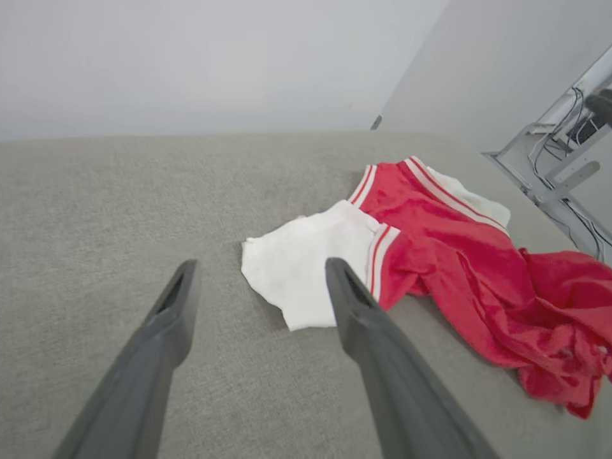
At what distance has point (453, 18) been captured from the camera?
0.729 m

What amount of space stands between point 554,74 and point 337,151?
3.929 ft

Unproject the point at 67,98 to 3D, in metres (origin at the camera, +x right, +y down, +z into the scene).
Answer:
(-0.312, -0.172, 0.363)

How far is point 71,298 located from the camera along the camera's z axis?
0.199 m

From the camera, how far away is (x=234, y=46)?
44.4 cm

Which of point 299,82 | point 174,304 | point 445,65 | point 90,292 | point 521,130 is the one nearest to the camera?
point 174,304

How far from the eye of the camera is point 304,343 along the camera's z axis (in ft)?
0.818

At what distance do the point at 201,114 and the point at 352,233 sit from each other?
13.78 inches

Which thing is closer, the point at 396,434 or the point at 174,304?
the point at 396,434

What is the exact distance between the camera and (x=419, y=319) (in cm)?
31.4

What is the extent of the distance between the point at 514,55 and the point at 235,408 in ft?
3.927

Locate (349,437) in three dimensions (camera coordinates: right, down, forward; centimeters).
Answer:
(3.0, 14.7, 22.5)

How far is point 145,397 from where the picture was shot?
62 mm

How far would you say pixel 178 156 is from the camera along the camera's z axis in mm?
336

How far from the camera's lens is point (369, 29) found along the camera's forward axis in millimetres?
560

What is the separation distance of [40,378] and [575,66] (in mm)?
1723

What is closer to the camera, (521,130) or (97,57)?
(97,57)

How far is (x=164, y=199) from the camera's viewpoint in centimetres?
28.5

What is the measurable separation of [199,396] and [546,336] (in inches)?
11.73

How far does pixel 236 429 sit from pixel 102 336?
0.107 meters

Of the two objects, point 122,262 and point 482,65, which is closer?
point 122,262

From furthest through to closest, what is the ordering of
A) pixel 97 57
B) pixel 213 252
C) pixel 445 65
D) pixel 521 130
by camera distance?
pixel 521 130 → pixel 445 65 → pixel 97 57 → pixel 213 252

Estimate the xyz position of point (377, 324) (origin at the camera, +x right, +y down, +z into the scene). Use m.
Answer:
(0.017, 0.023, 0.077)
